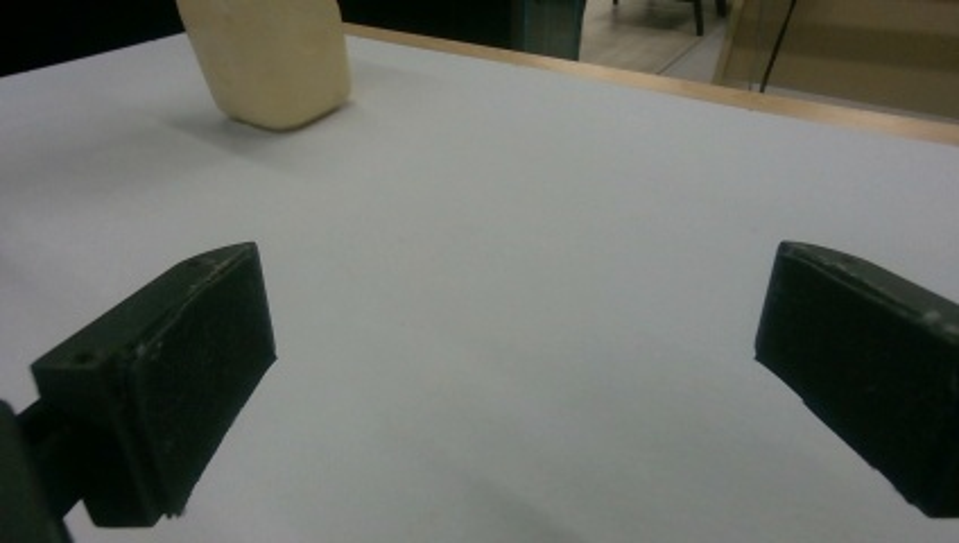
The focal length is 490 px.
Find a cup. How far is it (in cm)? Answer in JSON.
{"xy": [272, 57], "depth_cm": 31.6}
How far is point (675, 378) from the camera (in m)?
0.179
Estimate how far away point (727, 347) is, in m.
0.189
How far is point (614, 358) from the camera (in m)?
0.187
